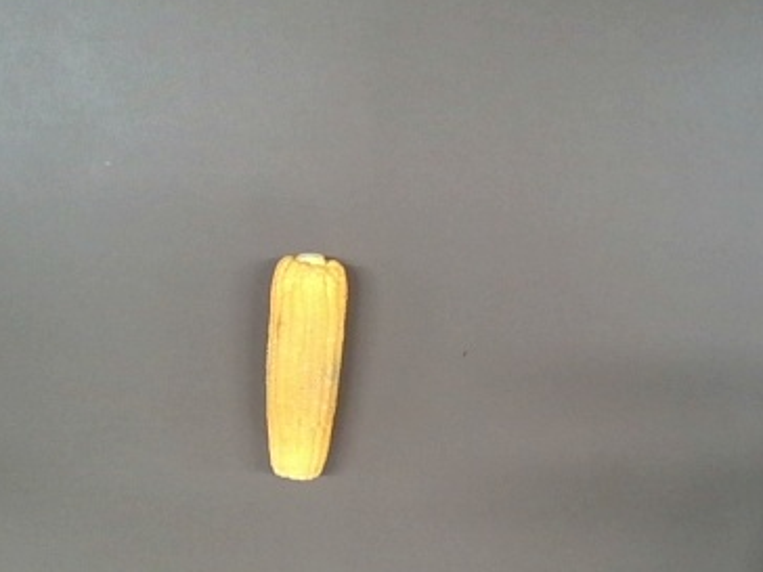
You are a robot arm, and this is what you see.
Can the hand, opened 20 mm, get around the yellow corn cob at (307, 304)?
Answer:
Nope
